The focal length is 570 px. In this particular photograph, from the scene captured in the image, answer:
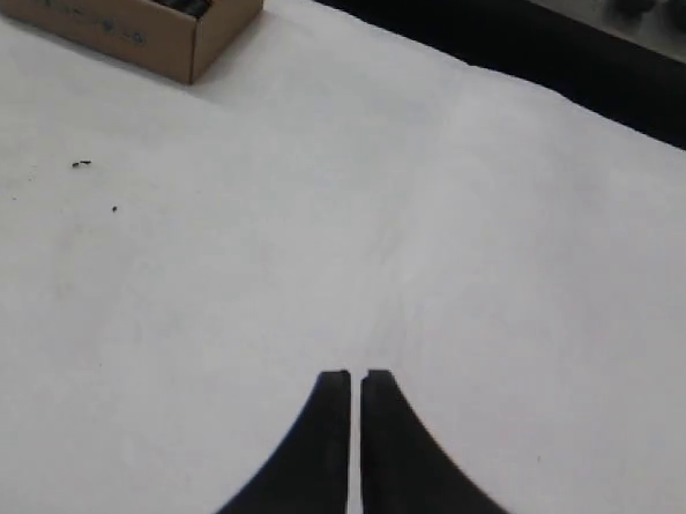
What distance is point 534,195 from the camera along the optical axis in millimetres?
387

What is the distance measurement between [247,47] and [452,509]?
42.6cm

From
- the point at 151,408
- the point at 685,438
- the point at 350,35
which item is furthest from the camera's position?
the point at 350,35

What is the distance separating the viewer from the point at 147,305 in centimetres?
29.3

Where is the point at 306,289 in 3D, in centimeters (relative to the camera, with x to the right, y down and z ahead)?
(-2.0, 1.8, 31.7)

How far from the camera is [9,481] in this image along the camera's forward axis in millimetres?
226

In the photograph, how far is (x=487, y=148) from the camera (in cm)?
40.6

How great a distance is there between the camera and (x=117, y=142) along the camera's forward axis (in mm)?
358

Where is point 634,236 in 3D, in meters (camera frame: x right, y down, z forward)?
(0.200, -0.014, 0.385)

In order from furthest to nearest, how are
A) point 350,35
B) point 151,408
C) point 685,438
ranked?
point 350,35 > point 685,438 > point 151,408

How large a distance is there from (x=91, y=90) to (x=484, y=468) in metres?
0.332

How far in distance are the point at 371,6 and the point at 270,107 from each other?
0.212 metres

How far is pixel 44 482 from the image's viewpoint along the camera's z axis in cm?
22.9

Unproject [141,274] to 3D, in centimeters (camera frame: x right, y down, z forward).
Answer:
(-10.7, 0.9, 30.5)

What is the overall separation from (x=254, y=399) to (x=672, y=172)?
369 mm

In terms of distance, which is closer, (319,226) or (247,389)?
(247,389)

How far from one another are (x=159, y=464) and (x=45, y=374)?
0.218 feet

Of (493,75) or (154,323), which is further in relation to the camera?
(493,75)

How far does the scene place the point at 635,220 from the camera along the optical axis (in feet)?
1.297

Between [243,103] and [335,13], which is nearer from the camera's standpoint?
[243,103]

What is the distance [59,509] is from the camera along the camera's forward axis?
22.4 centimetres

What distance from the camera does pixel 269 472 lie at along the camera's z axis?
76mm

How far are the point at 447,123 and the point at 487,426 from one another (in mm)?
229
